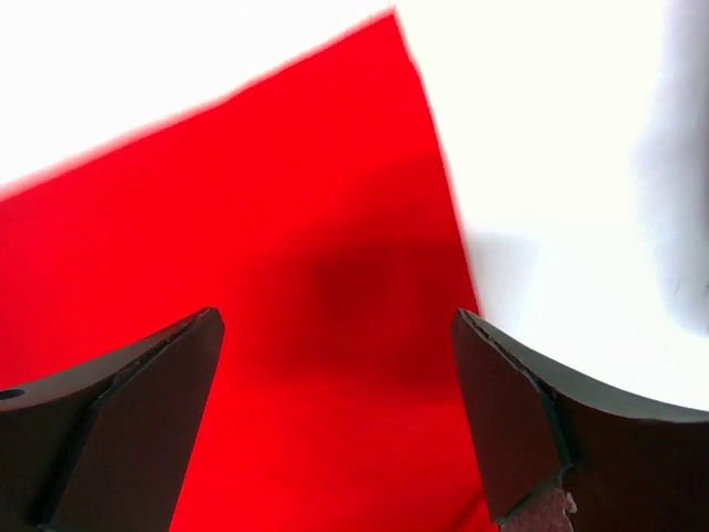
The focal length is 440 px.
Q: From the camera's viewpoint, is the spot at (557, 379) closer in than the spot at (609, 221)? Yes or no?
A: yes
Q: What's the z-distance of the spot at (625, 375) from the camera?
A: about 23.2 centimetres
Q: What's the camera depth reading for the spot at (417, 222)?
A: about 21.5 centimetres
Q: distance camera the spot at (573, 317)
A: about 22.5 centimetres
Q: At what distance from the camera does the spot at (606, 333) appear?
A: about 22.6 centimetres
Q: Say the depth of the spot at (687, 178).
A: about 20.4 centimetres
